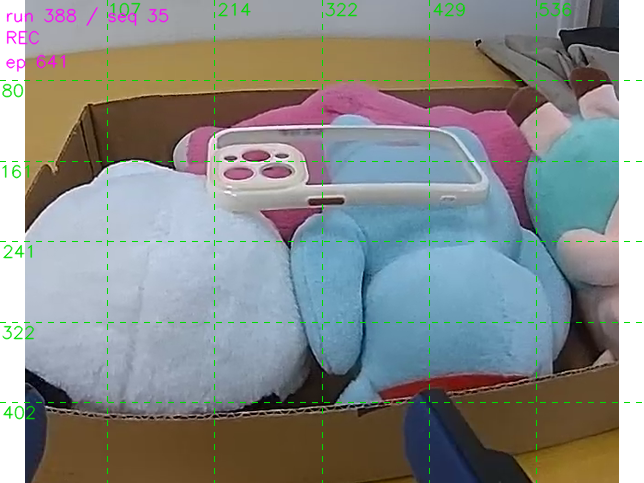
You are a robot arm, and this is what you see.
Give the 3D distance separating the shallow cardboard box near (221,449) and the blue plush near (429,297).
In the real scene, the shallow cardboard box near (221,449) and the blue plush near (429,297) are separated by 127 millimetres, point to point.
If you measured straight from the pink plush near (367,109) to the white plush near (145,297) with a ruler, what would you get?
The Euclidean distance from the pink plush near (367,109) to the white plush near (145,297) measures 227 millimetres.
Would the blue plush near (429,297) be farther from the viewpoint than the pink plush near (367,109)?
no
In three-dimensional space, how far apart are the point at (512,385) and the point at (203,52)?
The point at (512,385) and the point at (203,52) sit about 741 millimetres from each other.
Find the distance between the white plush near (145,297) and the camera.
In this image, the depth of the white plush near (145,297) is roughly 244 millimetres.
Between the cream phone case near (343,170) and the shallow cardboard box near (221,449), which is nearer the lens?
For the shallow cardboard box near (221,449) versus the cream phone case near (343,170), closer to the camera is the shallow cardboard box.
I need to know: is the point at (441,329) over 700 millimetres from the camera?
no
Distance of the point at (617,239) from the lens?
The point at (617,239) lies at roughly 308 millimetres from the camera.
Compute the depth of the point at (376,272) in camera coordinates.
The point at (376,272) lies at roughly 301 millimetres from the camera.
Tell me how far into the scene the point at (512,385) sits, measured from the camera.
The camera sees the point at (512,385) at a depth of 259 millimetres.
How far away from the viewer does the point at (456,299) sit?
The picture puts the point at (456,299) at a depth of 289 millimetres.
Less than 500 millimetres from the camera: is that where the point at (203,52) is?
no
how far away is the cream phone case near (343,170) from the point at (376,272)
The 3D distance between the point at (376,272) and the cream phone case near (343,170) comes to 62 millimetres.
